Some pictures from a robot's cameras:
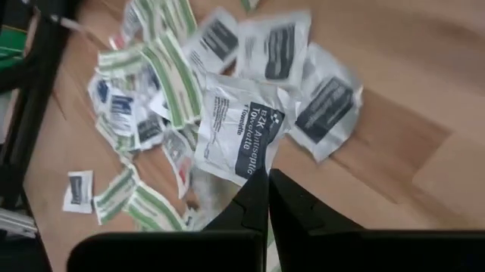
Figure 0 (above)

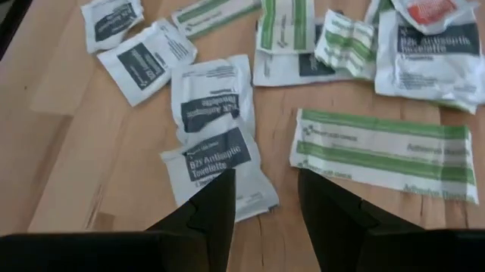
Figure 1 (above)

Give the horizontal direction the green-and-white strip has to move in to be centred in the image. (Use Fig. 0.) Right.
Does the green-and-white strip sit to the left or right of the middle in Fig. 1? Right.
